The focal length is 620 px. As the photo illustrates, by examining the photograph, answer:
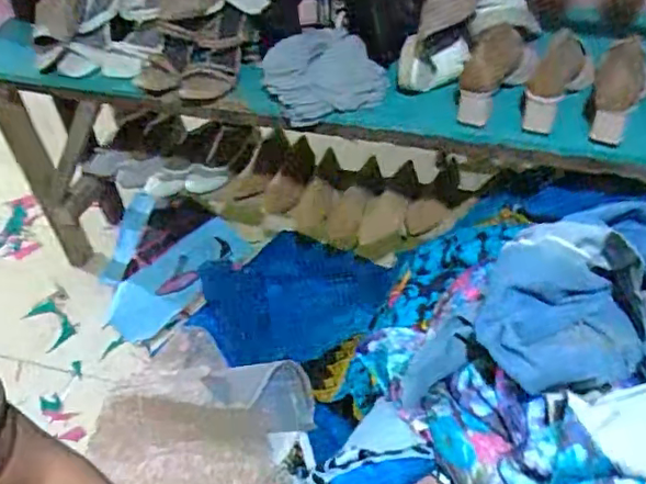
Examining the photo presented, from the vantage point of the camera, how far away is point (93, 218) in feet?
5.645

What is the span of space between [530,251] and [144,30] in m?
0.849

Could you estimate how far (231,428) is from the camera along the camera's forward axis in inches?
50.25

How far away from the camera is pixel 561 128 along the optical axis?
918 mm

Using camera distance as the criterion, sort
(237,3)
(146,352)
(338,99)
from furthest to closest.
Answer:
(146,352)
(237,3)
(338,99)

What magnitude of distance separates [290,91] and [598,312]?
1.980 feet

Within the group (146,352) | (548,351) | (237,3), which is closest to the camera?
(548,351)

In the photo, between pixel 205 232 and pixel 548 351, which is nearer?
pixel 548 351

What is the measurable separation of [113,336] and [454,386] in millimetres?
1064

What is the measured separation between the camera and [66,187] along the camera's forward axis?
151.6 centimetres

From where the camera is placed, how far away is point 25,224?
1811 millimetres

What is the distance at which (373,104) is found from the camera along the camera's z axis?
3.334ft

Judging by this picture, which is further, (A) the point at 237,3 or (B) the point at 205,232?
(B) the point at 205,232

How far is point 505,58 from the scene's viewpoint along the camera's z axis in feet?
3.320

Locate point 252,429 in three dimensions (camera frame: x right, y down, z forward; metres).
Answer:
(-0.141, 0.381, 1.267)

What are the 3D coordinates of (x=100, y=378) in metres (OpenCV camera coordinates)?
(-0.512, 0.315, 1.466)

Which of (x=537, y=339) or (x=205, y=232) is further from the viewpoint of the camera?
(x=205, y=232)

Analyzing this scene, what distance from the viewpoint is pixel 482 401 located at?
63.6 cm

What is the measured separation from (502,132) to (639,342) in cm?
45.7

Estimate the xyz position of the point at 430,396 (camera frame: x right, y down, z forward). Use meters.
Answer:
(0.118, 0.170, 0.673)

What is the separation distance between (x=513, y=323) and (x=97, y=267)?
1.312 metres

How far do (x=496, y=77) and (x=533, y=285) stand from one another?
0.541 meters

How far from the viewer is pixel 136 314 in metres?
1.538
